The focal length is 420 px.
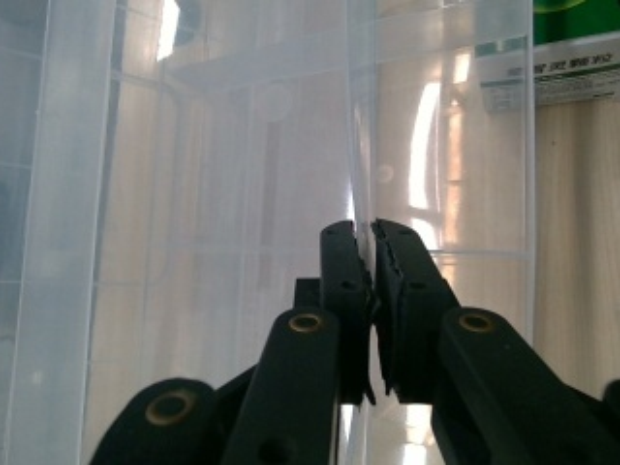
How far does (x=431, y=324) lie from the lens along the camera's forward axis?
0.076 m

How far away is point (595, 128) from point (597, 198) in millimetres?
42

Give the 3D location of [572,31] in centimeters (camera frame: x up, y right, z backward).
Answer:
(9.2, 12.0, -18.7)

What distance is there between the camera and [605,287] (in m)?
0.237

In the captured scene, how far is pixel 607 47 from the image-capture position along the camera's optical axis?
0.616 ft

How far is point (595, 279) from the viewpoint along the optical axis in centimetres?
23.9

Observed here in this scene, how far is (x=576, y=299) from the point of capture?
24.3 cm

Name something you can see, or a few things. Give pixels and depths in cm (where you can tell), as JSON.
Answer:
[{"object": "box", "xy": [357, 146]}, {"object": "green-and-white label", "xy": [572, 59], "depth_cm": 20.0}]

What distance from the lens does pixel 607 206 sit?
0.784ft

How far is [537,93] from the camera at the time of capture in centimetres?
24.1

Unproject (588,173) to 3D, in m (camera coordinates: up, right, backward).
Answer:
(0.035, 0.166, -0.245)

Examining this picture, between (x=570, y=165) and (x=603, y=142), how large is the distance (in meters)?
0.021

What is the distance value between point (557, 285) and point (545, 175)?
68mm

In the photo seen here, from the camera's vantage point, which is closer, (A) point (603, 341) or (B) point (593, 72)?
(B) point (593, 72)

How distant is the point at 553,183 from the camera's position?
0.252 m

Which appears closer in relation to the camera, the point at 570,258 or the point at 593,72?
the point at 593,72

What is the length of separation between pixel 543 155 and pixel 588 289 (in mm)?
84
